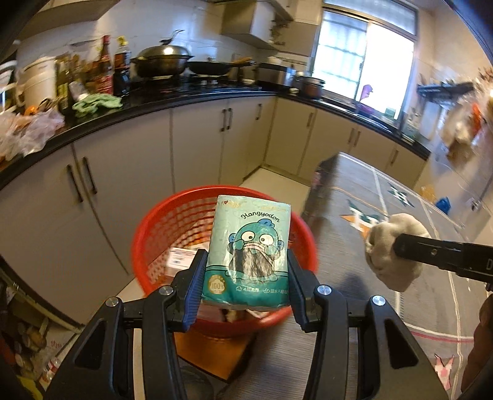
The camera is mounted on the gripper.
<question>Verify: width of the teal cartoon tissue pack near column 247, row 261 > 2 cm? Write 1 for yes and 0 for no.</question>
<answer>1</answer>
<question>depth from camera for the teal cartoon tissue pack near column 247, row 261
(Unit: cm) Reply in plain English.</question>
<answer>Relative to the camera, the teal cartoon tissue pack near column 247, row 261 sits at a depth of 10.0 cm.</answer>
